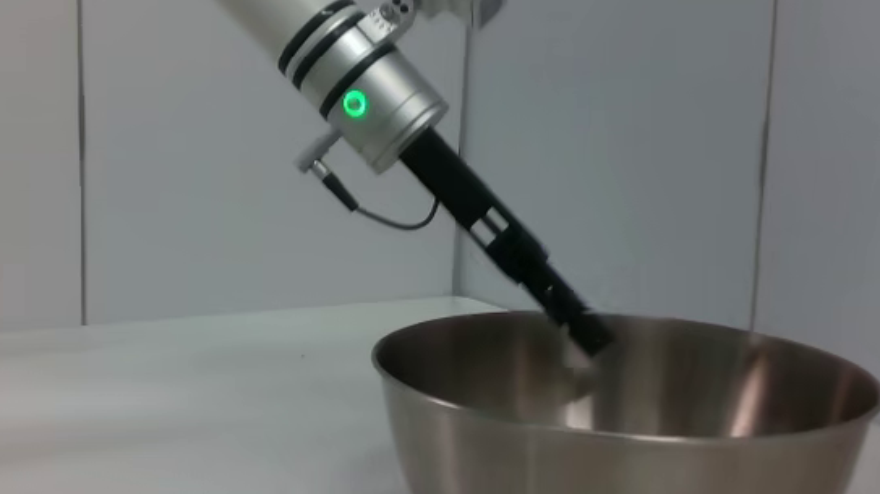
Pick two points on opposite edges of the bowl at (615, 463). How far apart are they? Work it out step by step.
Actual size: about 17.8 cm
Edge pixels: (398, 450), (849, 478)
Size in pixels = sqrt((849 - 398)^2 + (478 - 450)^2) = 452 px
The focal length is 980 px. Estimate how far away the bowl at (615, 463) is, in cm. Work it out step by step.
Depth = focal length * actual size / size in pixels = 980 * 17.8 / 452 = 38.6 cm
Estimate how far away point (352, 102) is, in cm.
52.2
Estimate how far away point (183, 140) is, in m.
0.893
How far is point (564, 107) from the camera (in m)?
0.892
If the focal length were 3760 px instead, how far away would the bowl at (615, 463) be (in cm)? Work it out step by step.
Depth = focal length * actual size / size in pixels = 3760 * 17.8 / 452 = 148.1 cm
